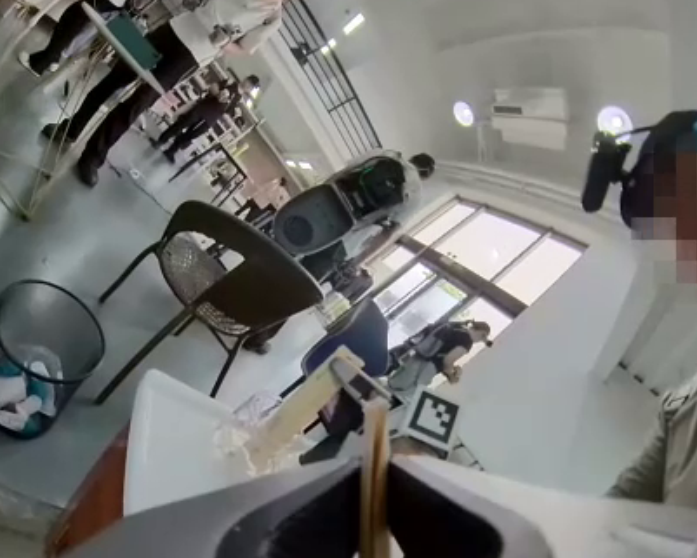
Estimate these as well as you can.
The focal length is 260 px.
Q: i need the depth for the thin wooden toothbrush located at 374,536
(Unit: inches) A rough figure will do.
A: 3in
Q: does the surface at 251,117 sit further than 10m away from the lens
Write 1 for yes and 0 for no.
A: 0
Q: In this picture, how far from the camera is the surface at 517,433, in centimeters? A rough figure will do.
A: 204cm
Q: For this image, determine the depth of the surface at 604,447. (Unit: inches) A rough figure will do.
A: 58in
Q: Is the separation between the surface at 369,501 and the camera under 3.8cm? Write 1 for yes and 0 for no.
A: 0
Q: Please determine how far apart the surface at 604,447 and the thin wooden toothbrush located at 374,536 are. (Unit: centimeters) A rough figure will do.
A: 314cm
